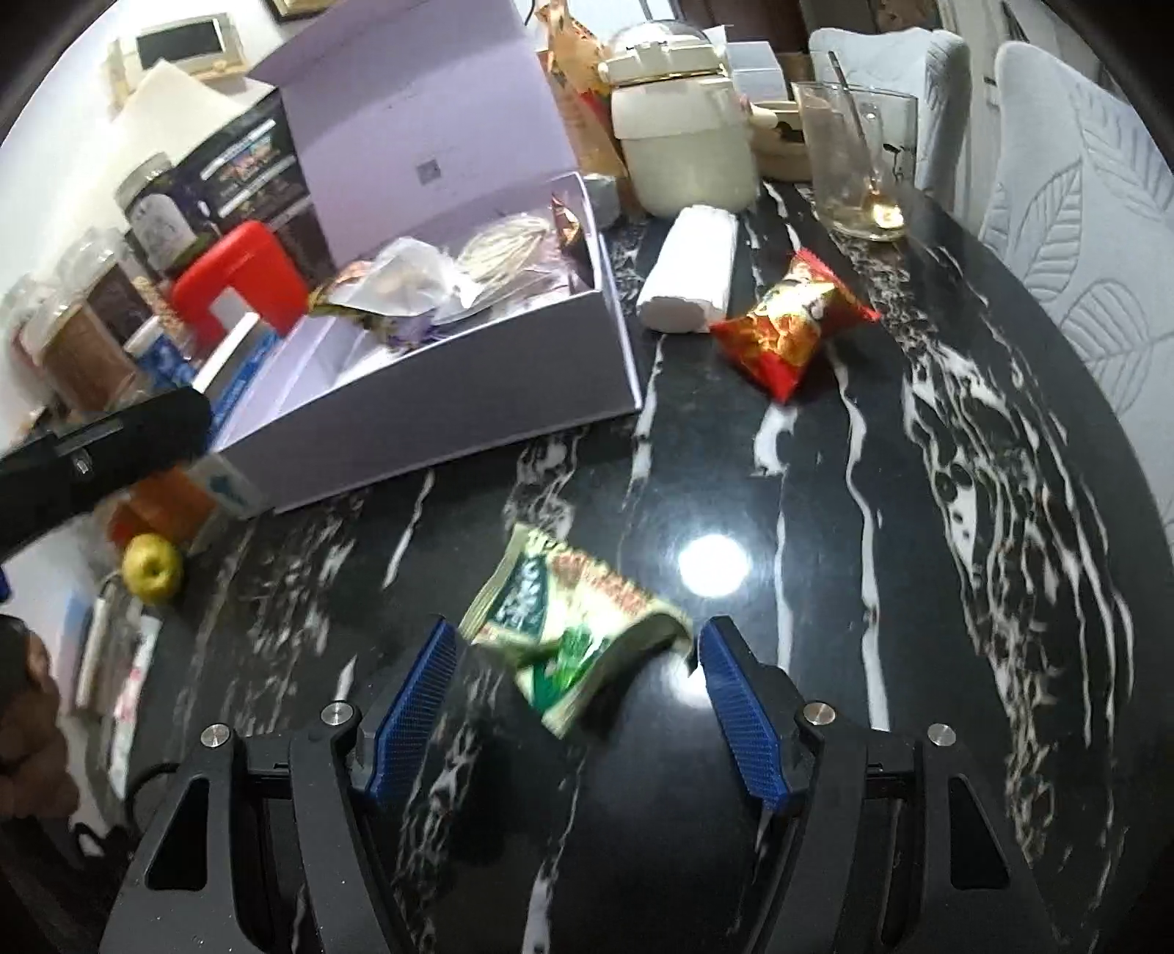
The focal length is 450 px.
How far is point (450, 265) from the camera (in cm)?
23.0
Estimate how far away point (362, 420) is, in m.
0.18
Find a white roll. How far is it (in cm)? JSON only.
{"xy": [694, 268], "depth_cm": 20.8}
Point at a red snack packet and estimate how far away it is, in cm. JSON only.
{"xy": [793, 331], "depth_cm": 15.2}
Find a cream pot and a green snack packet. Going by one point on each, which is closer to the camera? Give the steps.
Cream pot: at (683, 147), depth ≈ 22.9 cm
Green snack packet: at (580, 624), depth ≈ 11.5 cm
Depths: 11.5 < 22.9
Closer to the camera: green snack packet
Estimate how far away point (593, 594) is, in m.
0.12
